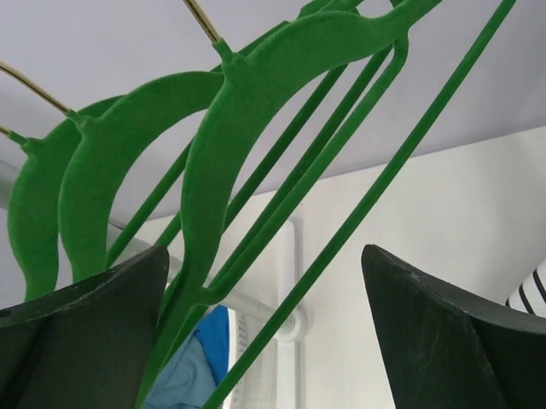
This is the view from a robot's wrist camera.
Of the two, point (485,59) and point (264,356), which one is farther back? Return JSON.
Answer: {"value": "point (264,356)"}
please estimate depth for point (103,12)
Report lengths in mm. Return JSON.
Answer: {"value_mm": 379}
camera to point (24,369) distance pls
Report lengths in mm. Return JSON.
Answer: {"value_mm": 63}
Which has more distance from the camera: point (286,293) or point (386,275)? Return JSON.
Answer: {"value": "point (286,293)"}
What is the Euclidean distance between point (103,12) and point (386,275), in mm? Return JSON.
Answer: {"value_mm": 428}
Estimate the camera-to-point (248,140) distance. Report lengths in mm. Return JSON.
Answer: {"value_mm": 118}
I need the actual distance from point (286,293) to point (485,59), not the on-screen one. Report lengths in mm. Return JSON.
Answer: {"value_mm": 442}
